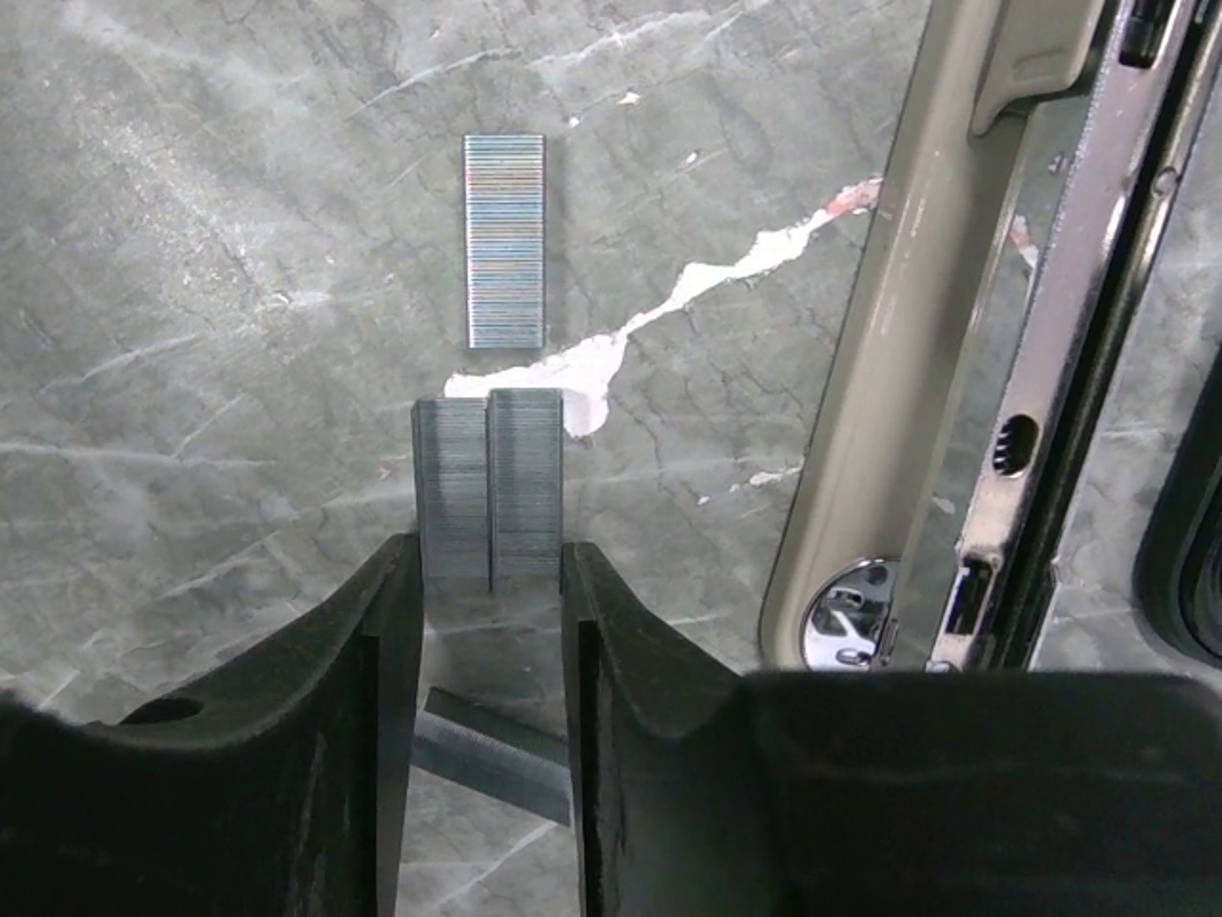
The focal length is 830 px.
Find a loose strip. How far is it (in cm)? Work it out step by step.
Position in the image: (506, 239)
Opposite edges: (505, 136), (505, 348)
Size in pixels = 348 − 136 = 212 px
Real size ≈ 3.2 cm
Distance from the camera = focal length × real size / size in pixels = 830 × 3.2 / 212 = 12.5 cm
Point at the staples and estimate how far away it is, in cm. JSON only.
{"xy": [487, 488], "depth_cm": 14.8}
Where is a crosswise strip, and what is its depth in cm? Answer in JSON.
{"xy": [499, 757], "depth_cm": 15.8}
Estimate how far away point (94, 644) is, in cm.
15.9
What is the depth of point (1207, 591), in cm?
14.2
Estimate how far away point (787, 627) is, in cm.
14.9
